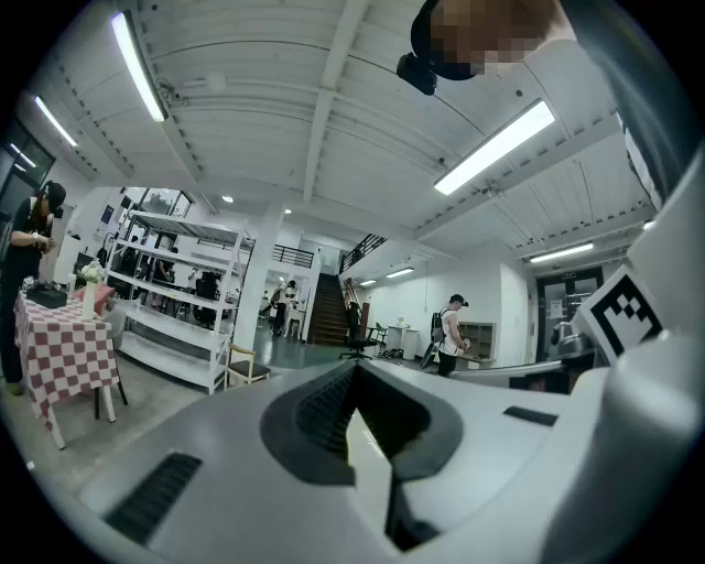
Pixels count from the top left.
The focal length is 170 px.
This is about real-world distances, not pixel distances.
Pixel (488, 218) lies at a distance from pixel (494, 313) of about 1.52 m.
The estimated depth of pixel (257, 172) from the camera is 1.83 m.
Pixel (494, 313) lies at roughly 2.22 m from the camera.
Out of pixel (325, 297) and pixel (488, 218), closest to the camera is pixel (488, 218).
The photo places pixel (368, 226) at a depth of 2.52 m.
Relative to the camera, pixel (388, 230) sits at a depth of 2.62 m.
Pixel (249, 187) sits 1.97 m from the camera.
